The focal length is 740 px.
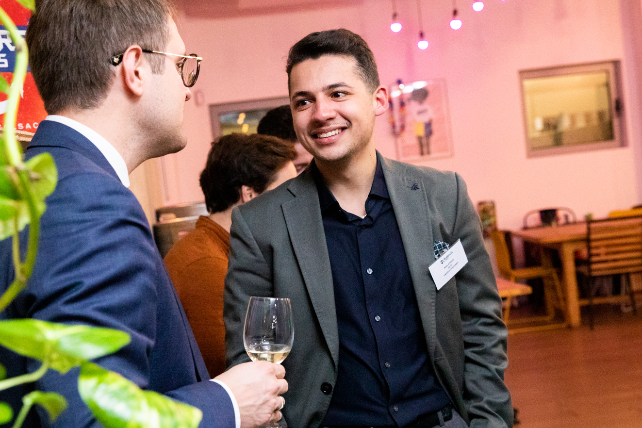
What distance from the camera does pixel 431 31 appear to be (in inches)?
349

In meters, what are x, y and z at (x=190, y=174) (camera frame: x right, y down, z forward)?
(-1.51, -0.45, 8.61)

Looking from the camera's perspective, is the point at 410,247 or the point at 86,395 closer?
the point at 86,395

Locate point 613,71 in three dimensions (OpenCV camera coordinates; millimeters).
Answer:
(3567, -1735, 9014)

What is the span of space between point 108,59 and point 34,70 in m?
0.13

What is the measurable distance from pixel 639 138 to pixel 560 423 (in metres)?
5.53

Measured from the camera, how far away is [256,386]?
1164 millimetres

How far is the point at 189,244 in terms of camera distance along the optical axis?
8.46ft

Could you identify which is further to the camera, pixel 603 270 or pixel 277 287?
pixel 603 270

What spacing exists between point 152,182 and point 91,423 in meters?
4.64

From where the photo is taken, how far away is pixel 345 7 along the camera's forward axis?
28.9 ft

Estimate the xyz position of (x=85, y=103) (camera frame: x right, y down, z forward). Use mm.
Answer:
(-374, -176, 1186)

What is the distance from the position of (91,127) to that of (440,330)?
3.33ft

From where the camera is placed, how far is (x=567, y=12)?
8.89 meters

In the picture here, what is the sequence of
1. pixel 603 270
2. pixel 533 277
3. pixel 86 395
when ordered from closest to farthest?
pixel 86 395 < pixel 603 270 < pixel 533 277

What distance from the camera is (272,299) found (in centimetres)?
137

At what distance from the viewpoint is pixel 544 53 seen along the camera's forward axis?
890cm

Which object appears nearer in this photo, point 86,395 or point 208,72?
point 86,395

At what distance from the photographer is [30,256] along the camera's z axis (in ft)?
1.64

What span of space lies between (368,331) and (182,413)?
1309 mm

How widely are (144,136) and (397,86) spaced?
773 cm

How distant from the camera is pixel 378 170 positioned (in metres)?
1.97

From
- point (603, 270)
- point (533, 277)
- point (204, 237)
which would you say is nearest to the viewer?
point (204, 237)
